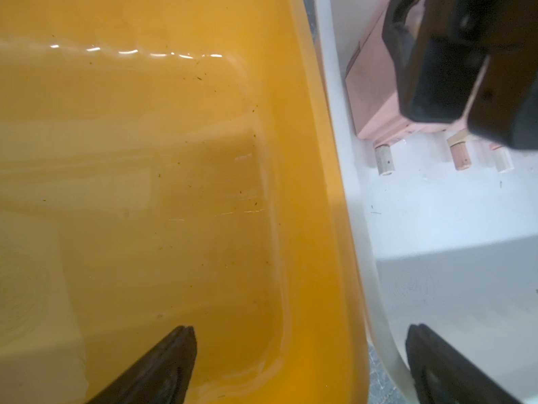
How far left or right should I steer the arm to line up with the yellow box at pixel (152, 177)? 3.7 in left
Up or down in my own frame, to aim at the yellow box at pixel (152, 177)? Up
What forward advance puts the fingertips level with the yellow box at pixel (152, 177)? Roughly 3.0 in
